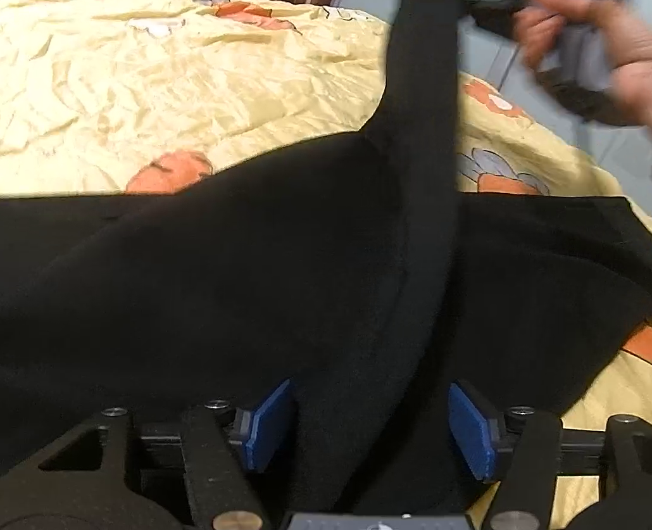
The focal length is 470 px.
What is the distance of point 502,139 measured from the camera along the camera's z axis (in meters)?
0.444

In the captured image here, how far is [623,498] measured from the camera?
0.185 feet

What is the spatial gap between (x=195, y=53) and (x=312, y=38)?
0.574 feet

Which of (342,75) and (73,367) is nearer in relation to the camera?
(73,367)

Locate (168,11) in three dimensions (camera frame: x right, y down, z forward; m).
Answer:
(-0.197, -0.304, 0.493)

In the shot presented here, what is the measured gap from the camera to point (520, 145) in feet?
1.459

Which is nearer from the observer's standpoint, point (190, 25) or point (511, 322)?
point (511, 322)

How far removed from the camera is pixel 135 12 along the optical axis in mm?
461

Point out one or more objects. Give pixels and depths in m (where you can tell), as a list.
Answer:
- yellow cover (99, 73): 0.332 m
- taut strip (425, 118)

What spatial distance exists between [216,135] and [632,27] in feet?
0.894

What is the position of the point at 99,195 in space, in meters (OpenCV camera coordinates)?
(-0.114, -0.035, 0.218)

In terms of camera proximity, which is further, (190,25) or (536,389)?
(190,25)

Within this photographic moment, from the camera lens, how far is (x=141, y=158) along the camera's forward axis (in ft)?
0.856

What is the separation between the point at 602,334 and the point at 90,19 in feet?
1.837

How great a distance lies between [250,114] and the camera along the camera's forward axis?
0.335 meters

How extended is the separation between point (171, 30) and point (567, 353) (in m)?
0.468

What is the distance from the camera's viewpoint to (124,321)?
156 millimetres

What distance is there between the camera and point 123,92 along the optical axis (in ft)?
1.039
